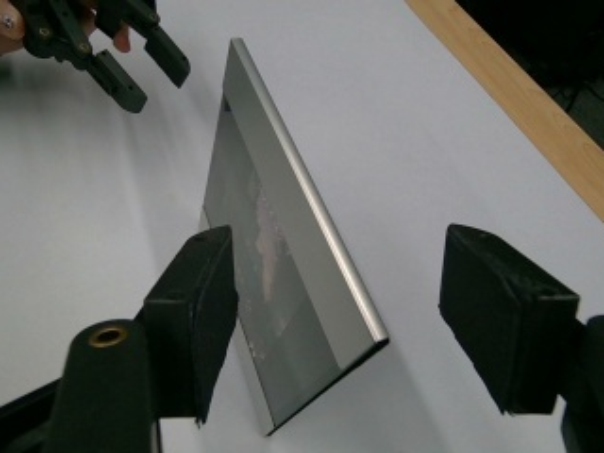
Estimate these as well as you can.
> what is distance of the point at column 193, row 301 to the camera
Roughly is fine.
7 centimetres
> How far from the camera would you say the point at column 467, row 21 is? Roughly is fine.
54 centimetres
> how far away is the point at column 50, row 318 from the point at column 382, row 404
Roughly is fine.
23 centimetres
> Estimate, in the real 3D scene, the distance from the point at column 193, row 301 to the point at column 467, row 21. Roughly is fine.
59 centimetres
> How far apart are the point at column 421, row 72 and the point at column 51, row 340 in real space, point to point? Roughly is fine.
42 centimetres
